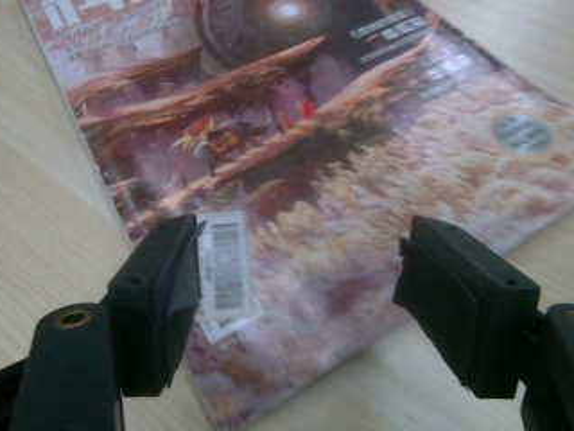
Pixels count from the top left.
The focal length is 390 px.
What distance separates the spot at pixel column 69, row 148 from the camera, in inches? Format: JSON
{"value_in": 6.4}
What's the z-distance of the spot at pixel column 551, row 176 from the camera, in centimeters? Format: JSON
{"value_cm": 16.0}
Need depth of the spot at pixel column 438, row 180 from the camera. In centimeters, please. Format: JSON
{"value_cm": 15.7}
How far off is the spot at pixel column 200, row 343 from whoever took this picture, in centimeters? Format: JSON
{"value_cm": 12.1}
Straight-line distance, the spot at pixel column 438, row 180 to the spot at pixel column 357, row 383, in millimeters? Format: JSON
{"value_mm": 83}
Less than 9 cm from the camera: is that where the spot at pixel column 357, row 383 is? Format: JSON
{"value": false}
